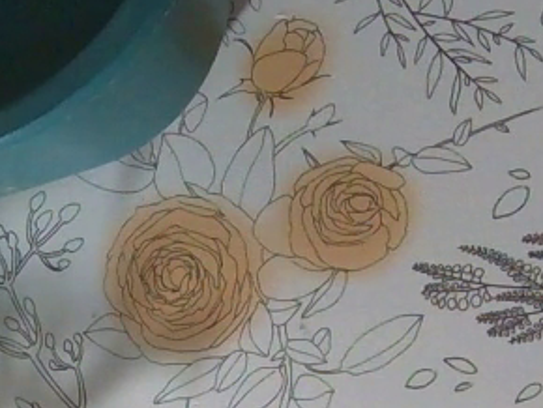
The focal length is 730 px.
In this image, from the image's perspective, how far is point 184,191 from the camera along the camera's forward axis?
0.585ft

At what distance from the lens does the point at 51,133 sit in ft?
0.422

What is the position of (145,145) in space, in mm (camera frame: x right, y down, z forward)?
(-31, -15, 182)

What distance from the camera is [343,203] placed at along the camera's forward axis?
0.172m

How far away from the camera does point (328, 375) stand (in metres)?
0.165

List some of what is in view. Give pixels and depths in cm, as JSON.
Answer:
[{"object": "bench", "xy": [450, 72], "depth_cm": 17.3}]

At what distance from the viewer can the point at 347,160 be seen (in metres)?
0.173

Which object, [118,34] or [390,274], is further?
[390,274]

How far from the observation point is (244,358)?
0.554 feet

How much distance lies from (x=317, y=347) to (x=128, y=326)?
0.151 feet

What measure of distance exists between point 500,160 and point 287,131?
0.153ft

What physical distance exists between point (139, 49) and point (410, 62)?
7.8 centimetres

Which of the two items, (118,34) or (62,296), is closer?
(118,34)

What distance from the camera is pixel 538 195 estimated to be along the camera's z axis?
0.165m

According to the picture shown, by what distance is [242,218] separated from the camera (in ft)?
0.574

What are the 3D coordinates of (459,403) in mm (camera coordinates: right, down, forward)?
(40, 43, 160)

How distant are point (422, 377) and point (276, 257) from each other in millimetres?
42

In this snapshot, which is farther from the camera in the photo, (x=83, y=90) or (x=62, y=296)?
(x=62, y=296)
